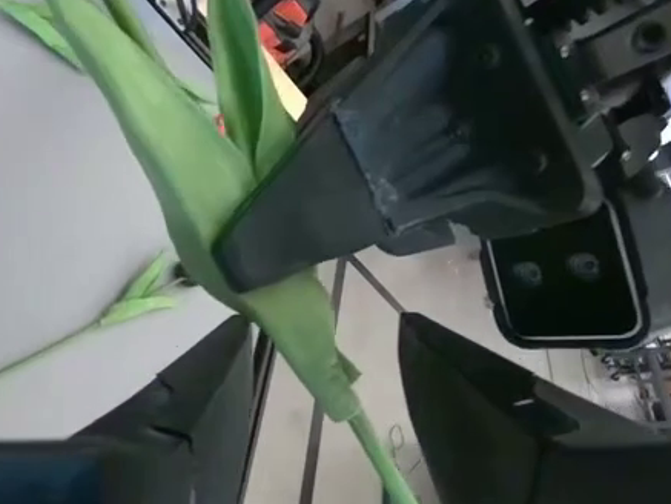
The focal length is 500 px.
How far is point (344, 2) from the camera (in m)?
3.272
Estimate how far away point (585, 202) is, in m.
0.104
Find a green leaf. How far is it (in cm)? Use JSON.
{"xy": [254, 114], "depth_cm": 10.7}
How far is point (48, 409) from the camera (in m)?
0.401
